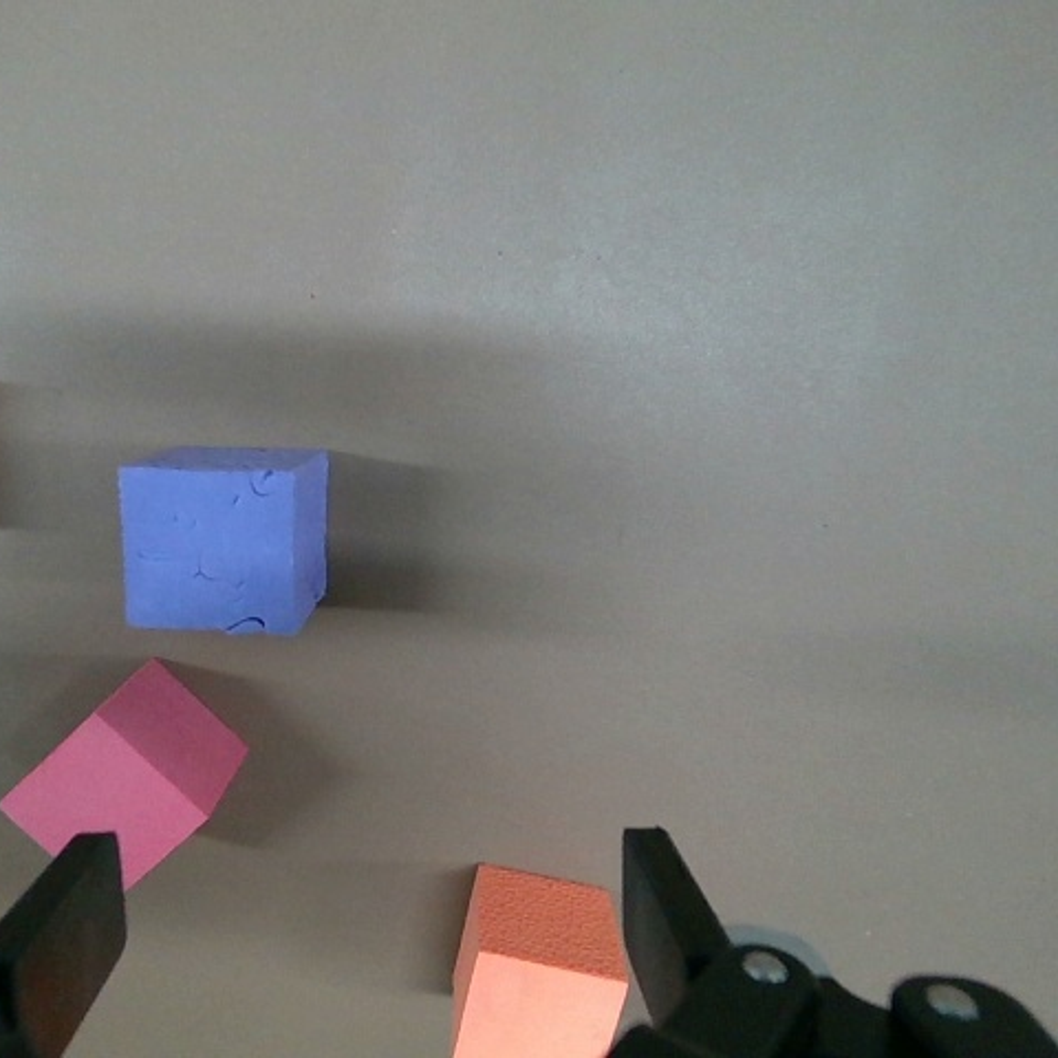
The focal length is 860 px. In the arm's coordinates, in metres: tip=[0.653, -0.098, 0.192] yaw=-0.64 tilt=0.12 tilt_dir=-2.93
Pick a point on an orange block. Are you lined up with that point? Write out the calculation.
Orange block: pixel (543, 992)
Spot straight below the gripper: (437, 578)
Gap right in the picture ≈ 0.042 m
Gap up in the picture ≈ -0.151 m
Picture right, in the arm's axes = (cos(yaw), sin(yaw)) = (cos(-0.64), sin(-0.64)) = (0.802, -0.597)
Picture up, in the arm's axes = (-sin(yaw), cos(yaw)) = (0.597, 0.802)
Move = gap right × picture right + gap up × picture up = 0.042 × (0.802, -0.597) + (-0.151) × (0.597, 0.802) = (-0.056, -0.146) m
Target = tip + move = (0.653, -0.098) + (-0.056, -0.146) = (0.597, -0.244) m
Distance to move = √((-0.056)² + (-0.146)²) = 0.156 m
Lined up (within 0.02 m)? 0.156 ≥ 0.02, so no
